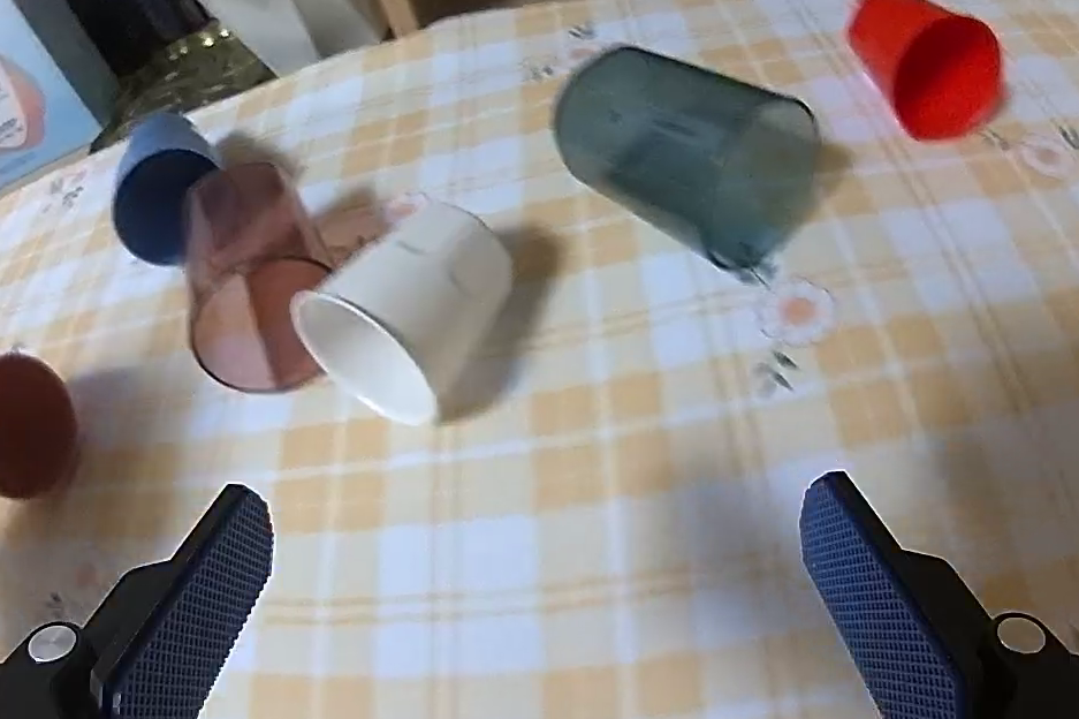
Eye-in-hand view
Looking at the image, the white cup at (x=397, y=322) is positioned relative to the green cup at (x=704, y=154) in this vertical direction: down.
Carrying the white cup at (x=397, y=322) to the green cup at (x=704, y=154) means a horizontal move to the right in the frame.
